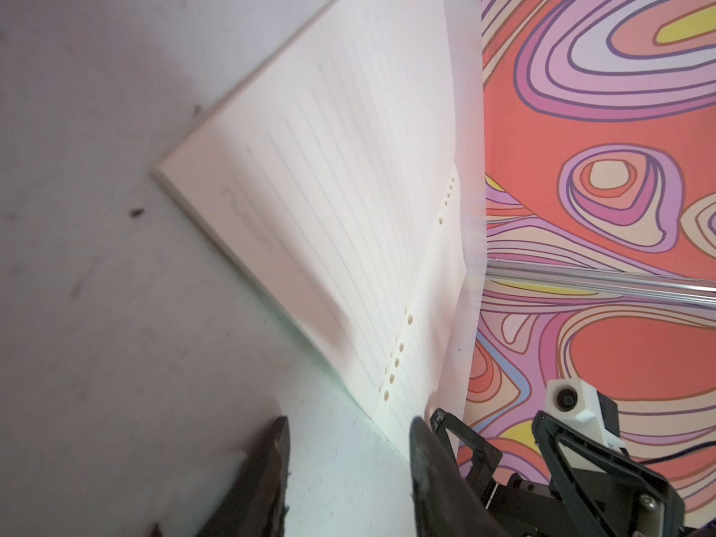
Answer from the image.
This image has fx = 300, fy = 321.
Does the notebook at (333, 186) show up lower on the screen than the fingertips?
no

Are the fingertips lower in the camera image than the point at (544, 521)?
no

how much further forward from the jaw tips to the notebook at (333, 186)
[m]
0.039

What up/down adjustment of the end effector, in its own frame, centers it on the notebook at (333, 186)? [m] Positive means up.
0.064

